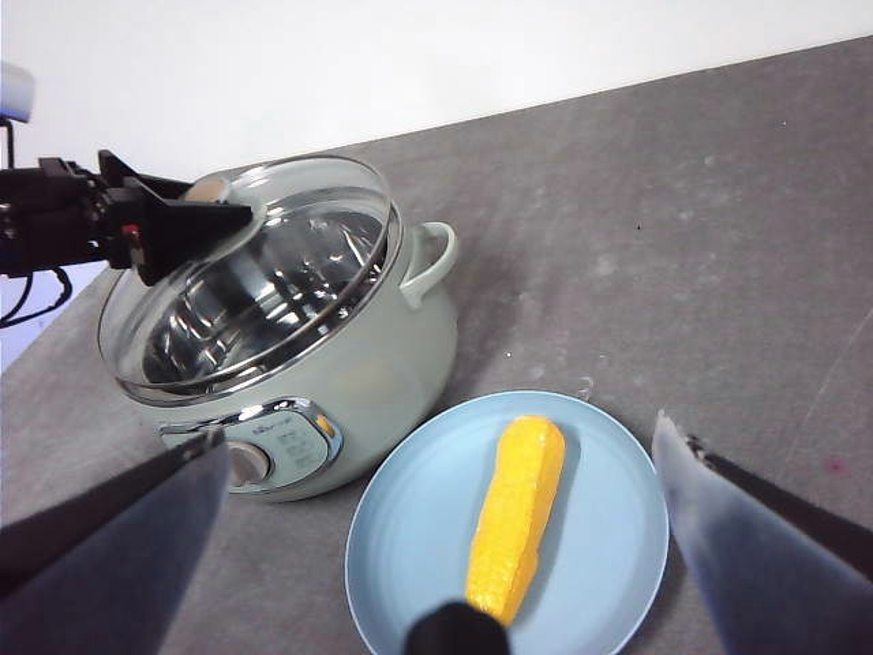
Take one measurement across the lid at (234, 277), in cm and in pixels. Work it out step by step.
True size ≈ 24.5 cm
Opposite edges: (107, 365), (380, 177)
Apparent size = √((380 − 107)² + (365 − 177)²) = 331 px
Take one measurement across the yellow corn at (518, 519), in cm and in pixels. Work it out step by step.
True size ≈ 3.8 cm
Opposite edges: (482, 510), (545, 526)
Apparent size = √((545 − 482)² + (526 − 510)²) = 65 px
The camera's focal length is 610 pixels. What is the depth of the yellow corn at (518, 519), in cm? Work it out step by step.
Distance = focal length × true size / apparent size = 610 × 3.8 / 65 = 35.7 cm
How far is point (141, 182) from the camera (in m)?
0.430
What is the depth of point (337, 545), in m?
0.429
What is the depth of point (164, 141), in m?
1.039
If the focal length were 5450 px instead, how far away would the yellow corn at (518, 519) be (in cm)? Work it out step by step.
Distance = focal length × true size / apparent size = 5450 × 3.8 / 65 = 318.6 cm
